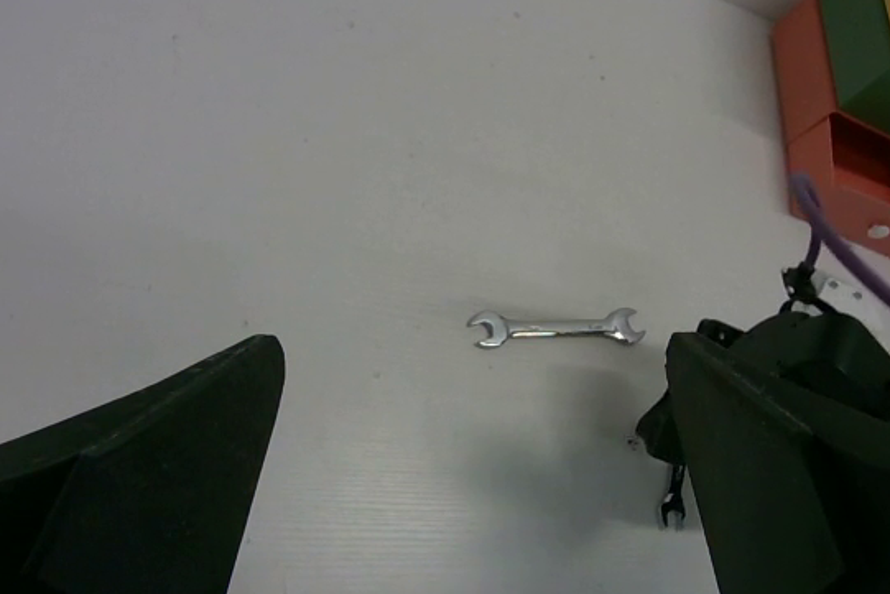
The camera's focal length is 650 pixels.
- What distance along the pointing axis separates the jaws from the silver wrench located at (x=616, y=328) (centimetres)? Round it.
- approx. 21 cm
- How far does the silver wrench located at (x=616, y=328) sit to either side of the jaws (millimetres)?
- right: 101 mm
